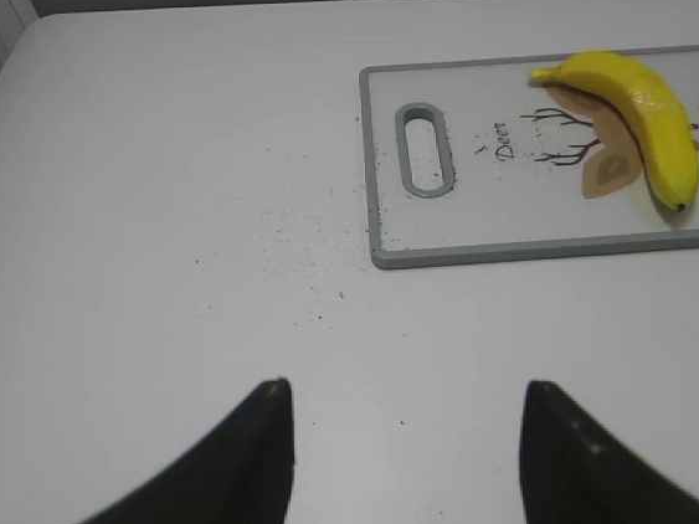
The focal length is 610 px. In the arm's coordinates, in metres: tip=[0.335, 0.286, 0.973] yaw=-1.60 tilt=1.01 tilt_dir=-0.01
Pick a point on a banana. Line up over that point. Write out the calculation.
Banana: pixel (653, 113)
Spot straight below the gripper: below the image
Offset right in the image: about 0.177 m
Offset up in the image: about 0.310 m
Image right, in the arm's axes = (cos(yaw), sin(yaw)) = (cos(-1.60), sin(-1.60)) = (-0.029, -1.000)
Image up, in the arm's axes = (-sin(yaw), cos(yaw)) = (1.000, -0.029)
Move = offset right * image right + offset up * image up = 0.177 * (-0.029, -1.000) + 0.310 * (1.000, -0.029) = (0.305, -0.186) m
Goal = tip + move = (0.335, 0.286) + (0.305, -0.186) = (0.640, 0.100) m
Distance to move = sqrt(0.305^2 + (-0.186)^2) = 0.357 m
Lined up before the move (within 0.02 m)? 0.357 >= 0.02, so no
